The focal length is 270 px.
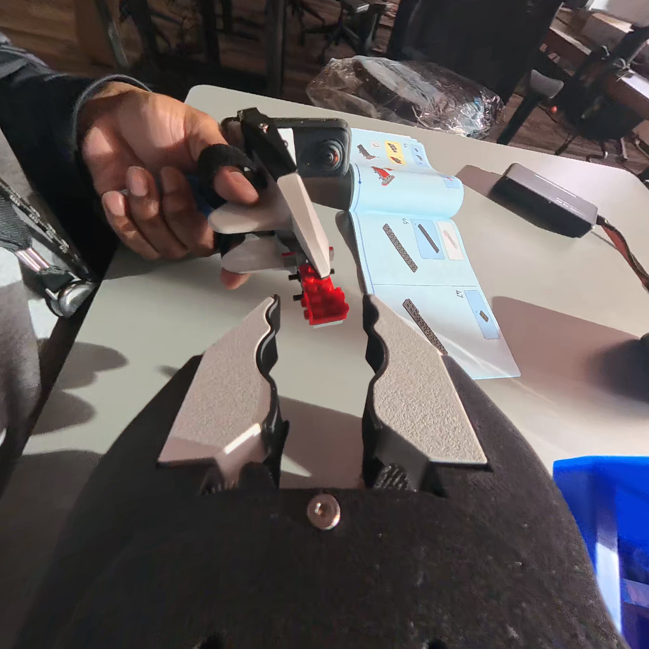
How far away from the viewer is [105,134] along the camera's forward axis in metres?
0.176

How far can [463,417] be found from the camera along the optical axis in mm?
74

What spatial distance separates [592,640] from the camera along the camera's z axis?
41 millimetres

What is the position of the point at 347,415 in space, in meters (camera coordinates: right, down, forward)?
(0.017, 0.066, 0.196)

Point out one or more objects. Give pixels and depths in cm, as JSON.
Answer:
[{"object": "instruction booklet", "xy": [439, 288], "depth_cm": 27.2}]

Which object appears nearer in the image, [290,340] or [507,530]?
[507,530]

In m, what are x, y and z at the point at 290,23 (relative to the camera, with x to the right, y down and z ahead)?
(-0.347, -3.039, 2.752)

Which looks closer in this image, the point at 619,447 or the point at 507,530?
the point at 507,530

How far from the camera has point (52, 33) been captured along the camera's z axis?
1.880m

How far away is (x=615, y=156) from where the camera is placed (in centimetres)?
276.9

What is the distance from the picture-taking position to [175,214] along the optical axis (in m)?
0.175

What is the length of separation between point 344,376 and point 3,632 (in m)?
0.205

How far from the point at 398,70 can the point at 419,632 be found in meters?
1.124

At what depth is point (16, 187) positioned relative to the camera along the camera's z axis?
175 mm

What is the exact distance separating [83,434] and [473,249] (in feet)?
1.241

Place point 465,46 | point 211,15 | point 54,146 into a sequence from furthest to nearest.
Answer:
point 211,15 → point 465,46 → point 54,146

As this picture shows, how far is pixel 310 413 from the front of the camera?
0.191 metres

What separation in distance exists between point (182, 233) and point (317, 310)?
0.116 metres
